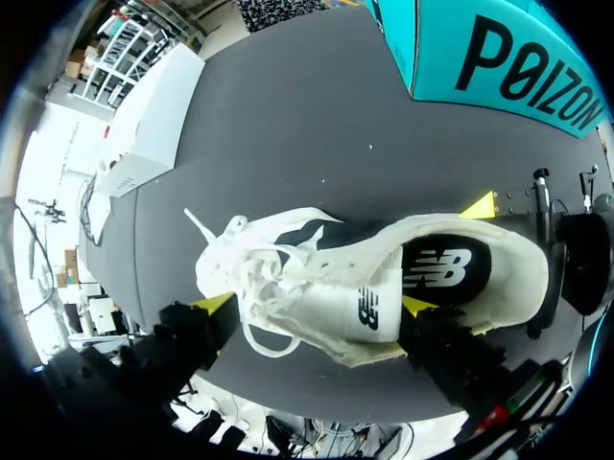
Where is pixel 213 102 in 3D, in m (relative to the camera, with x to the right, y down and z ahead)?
(-0.171, -0.219, 0.279)

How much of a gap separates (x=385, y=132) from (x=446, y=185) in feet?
0.272

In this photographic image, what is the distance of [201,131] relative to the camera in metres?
0.278

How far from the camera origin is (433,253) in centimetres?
13.0

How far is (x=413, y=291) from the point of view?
5.33 inches

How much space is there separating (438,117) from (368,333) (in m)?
0.221

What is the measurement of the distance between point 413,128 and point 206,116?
1.046ft

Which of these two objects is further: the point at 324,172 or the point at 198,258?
the point at 198,258

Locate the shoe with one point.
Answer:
(336, 302)

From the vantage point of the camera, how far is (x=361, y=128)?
0.637 feet

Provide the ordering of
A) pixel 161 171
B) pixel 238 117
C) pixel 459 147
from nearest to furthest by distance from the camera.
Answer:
pixel 459 147, pixel 238 117, pixel 161 171

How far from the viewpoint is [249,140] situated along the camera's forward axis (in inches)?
9.46

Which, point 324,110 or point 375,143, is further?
point 324,110

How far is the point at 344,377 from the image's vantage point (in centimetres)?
17.9

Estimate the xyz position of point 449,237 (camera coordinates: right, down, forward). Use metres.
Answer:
(0.103, 0.008, 0.124)

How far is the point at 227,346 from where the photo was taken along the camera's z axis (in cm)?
23.4

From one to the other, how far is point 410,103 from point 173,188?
377 mm

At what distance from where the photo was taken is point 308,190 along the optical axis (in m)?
0.208
